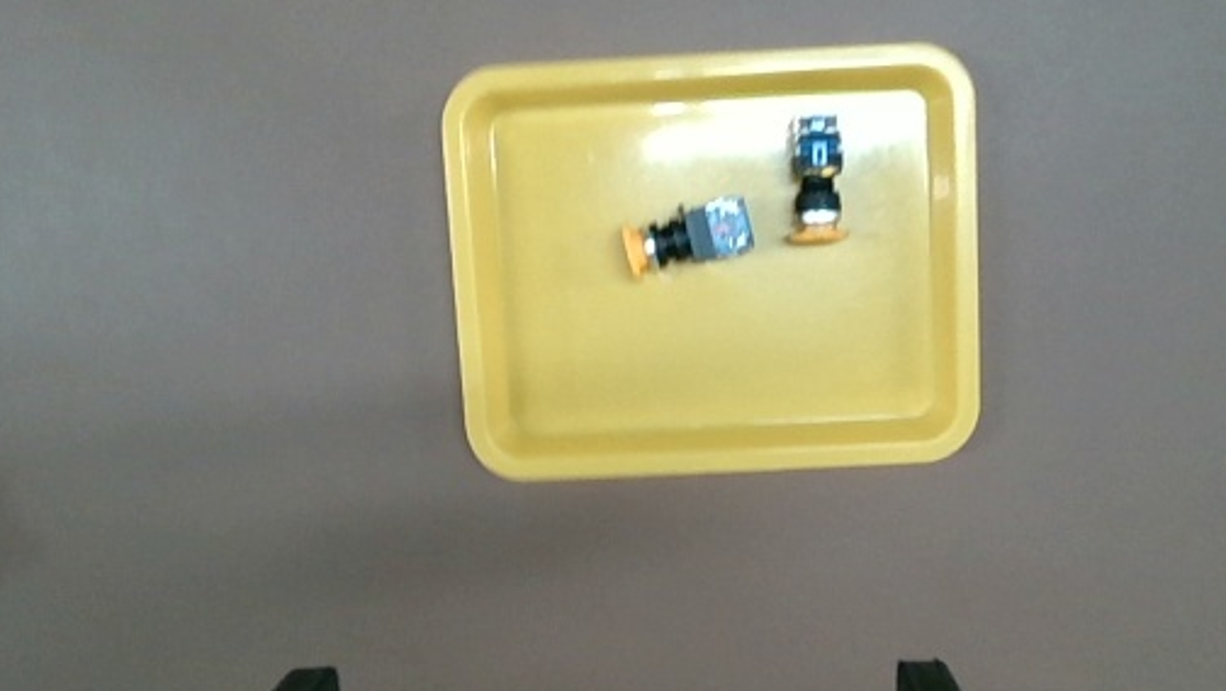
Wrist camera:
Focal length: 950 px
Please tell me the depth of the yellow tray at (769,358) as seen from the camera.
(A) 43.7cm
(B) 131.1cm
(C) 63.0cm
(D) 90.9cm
(C)
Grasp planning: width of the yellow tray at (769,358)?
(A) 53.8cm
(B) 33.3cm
(B)
